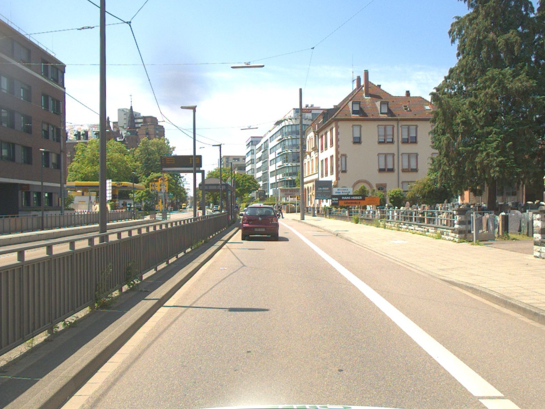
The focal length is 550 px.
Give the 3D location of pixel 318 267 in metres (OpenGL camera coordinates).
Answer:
(1.10, -1.42, -13.03)

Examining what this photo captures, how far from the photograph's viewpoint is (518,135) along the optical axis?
2697cm

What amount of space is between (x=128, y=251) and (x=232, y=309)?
8.35ft

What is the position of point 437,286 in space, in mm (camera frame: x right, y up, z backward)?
(3068, -1456, -10169)

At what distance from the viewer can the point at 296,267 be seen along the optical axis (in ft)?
43.1

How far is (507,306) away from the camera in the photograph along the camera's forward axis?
27.0 feet

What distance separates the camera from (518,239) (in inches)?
757

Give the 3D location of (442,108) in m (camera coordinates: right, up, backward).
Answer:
(8.54, 4.59, -27.45)

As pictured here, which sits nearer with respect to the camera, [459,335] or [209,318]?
[459,335]

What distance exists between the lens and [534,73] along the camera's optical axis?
2763 cm

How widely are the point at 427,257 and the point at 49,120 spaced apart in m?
53.6

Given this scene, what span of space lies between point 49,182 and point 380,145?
3842 centimetres

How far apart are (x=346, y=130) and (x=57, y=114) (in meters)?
33.8

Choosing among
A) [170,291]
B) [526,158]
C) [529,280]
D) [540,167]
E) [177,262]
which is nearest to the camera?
[170,291]

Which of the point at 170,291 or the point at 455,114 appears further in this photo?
the point at 455,114

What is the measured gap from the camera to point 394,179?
222 ft

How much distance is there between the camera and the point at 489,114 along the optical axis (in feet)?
89.9

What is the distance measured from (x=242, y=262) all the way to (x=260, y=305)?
6.11 metres

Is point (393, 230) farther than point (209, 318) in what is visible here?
Yes

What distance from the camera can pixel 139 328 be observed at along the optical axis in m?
6.58

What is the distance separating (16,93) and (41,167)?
27.1 ft

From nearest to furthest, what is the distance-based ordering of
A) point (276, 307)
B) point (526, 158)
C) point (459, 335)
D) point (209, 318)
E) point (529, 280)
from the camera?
point (459, 335), point (209, 318), point (276, 307), point (529, 280), point (526, 158)

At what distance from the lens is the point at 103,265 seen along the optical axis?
7767 mm
